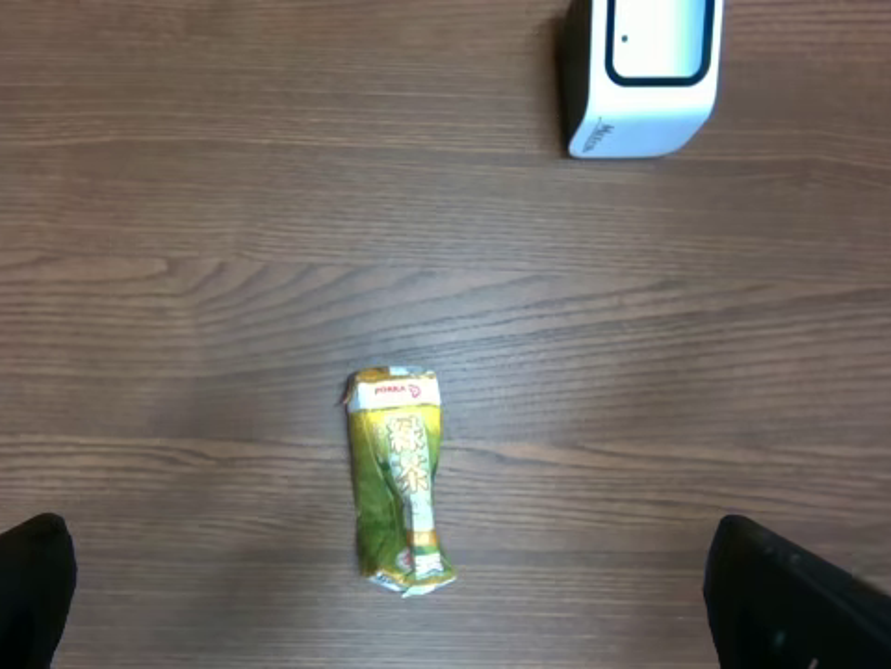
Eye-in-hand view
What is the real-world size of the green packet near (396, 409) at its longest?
roughly 13.7 cm
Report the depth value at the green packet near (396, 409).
roughly 37.0 cm
